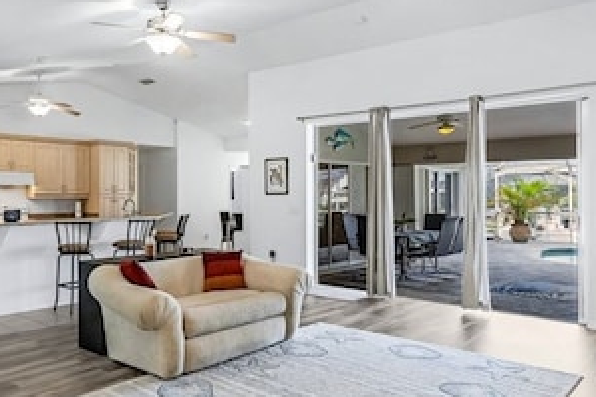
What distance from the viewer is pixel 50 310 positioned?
608 centimetres

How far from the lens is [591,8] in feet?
17.6

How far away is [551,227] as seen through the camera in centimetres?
1379

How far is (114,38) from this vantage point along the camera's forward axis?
5662 mm

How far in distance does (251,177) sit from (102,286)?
4.20 m

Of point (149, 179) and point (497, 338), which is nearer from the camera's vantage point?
point (497, 338)

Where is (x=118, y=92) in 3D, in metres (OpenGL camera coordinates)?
(-3.20, 1.89, -9.30)

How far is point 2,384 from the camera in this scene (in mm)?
3697

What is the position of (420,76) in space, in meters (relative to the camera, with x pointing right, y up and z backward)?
(1.42, 1.45, -6.46)

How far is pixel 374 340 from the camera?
4.90 metres

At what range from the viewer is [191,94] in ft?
29.9

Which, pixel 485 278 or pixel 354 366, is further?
pixel 485 278

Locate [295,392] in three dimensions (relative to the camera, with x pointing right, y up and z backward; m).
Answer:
(-0.03, -1.29, -3.61)

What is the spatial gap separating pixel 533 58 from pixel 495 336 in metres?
2.84

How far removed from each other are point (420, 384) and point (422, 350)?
0.83 metres

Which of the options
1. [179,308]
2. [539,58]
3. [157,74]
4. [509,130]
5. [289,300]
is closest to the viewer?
[179,308]

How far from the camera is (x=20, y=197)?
828 cm

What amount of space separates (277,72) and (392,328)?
13.5ft

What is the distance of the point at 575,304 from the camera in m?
6.55

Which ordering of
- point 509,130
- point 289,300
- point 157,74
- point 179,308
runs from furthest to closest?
point 509,130
point 157,74
point 289,300
point 179,308

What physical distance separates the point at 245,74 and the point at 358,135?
3.25 metres

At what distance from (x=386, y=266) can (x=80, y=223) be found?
3.75 m
